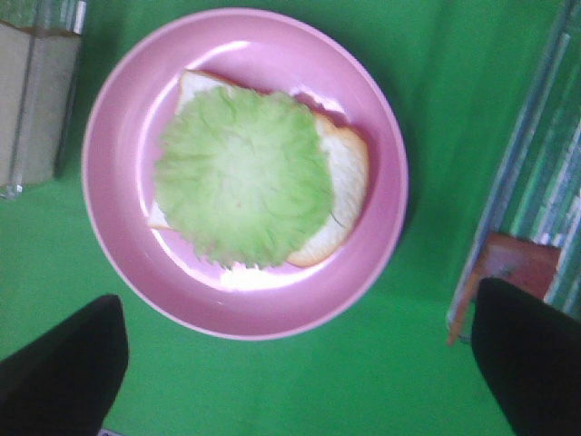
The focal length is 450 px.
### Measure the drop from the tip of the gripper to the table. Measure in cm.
approximately 18.1cm

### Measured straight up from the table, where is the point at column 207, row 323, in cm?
approximately 2.9cm

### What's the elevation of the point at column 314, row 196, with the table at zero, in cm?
approximately 2.8cm

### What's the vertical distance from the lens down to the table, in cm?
approximately 29.0cm

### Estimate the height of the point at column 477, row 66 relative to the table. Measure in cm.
approximately 0.0cm

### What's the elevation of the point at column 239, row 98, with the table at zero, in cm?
approximately 2.6cm

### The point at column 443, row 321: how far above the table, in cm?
approximately 0.0cm

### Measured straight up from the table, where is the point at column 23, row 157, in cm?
approximately 4.4cm

